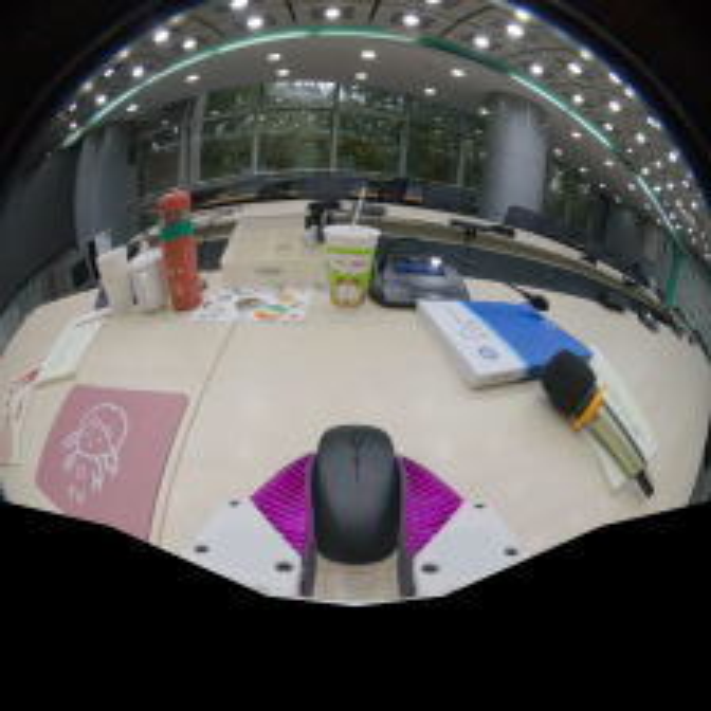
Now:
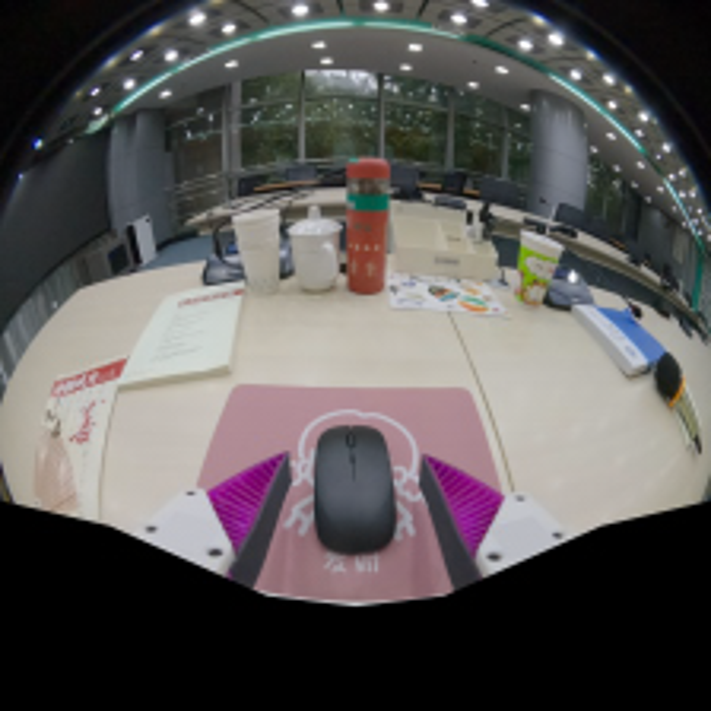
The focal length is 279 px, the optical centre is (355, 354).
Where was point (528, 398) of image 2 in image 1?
[245, 408]
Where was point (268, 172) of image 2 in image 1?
[225, 185]
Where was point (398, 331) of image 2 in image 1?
[177, 343]
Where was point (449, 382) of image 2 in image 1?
[179, 388]
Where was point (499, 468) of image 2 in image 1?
[168, 467]
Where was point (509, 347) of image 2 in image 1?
[270, 355]
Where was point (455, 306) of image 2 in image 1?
[249, 315]
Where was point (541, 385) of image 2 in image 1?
[275, 396]
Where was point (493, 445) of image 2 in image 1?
[175, 447]
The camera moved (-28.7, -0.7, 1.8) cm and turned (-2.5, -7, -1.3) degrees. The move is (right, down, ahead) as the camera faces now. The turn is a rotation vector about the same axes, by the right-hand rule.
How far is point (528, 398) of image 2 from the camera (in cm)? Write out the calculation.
Same point in image 1: (245, 408)
Lens distortion: too large to triangulate
Estimated depth ≈ 27.6 cm
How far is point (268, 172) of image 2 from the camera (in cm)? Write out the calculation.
Same point in image 1: (225, 185)
Lens distortion: too large to triangulate
Estimated depth ≈ 395.0 cm
